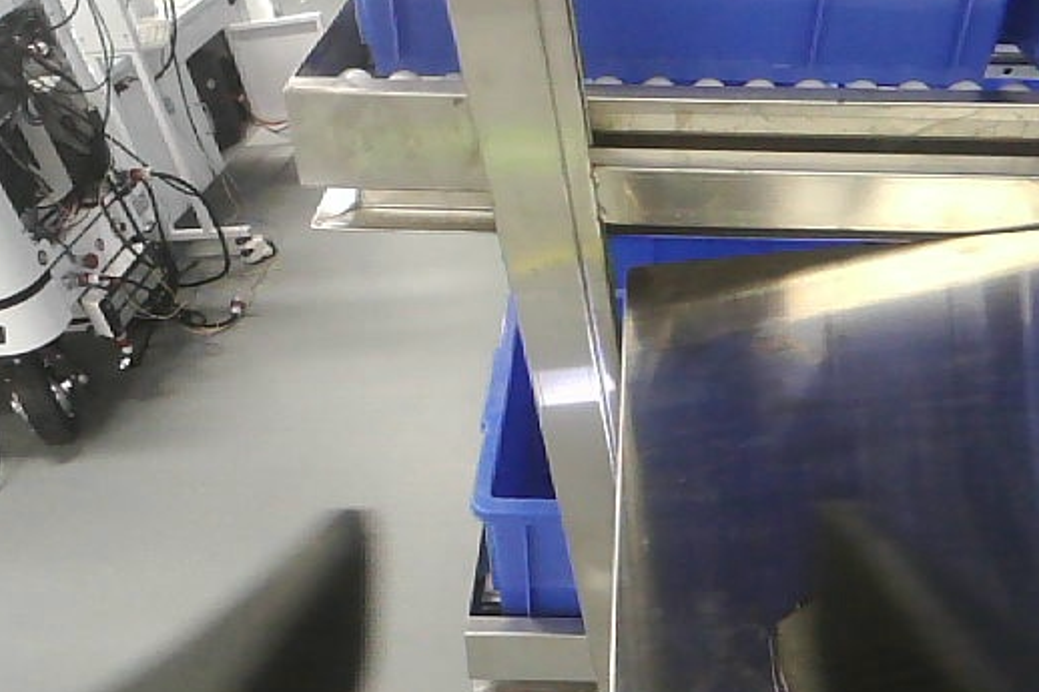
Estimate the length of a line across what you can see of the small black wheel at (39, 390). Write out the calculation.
True span: about 15.9 cm
Endpoints: (34, 361), (50, 443)
Span in pixels = sqrt((50 - 34)^2 + (443 - 361)^2) = 84 px
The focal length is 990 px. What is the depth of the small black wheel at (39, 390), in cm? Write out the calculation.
Depth = focal length * true span / span in pixels = 990 * 15.9 / 84 = 187.4 cm
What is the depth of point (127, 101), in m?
2.047
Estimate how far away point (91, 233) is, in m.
1.851
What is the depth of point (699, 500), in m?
0.463
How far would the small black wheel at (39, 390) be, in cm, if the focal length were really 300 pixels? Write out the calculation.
Depth = focal length * true span / span in pixels = 300 * 15.9 / 84 = 56.8 cm
